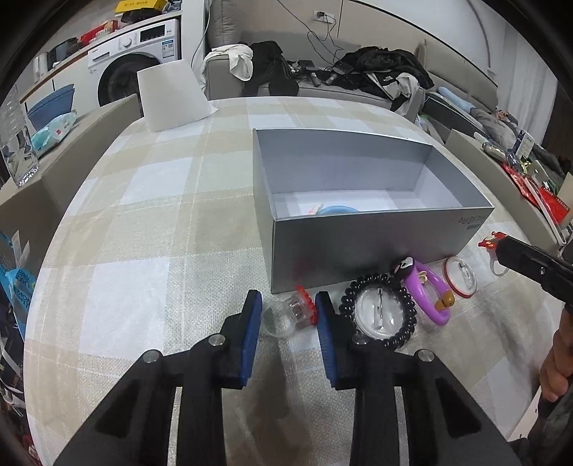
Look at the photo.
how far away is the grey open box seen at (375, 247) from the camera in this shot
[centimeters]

The depth is 11.8 cm.

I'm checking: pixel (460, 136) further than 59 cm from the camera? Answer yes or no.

no

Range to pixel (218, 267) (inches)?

Somewhere near 5.6 in.

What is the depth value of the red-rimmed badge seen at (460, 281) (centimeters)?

It's 14.7 cm away.

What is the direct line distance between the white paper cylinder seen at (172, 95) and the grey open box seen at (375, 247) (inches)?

I'd say 14.3 in.

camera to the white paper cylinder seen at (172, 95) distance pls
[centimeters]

I'd estimate 25.9 cm.

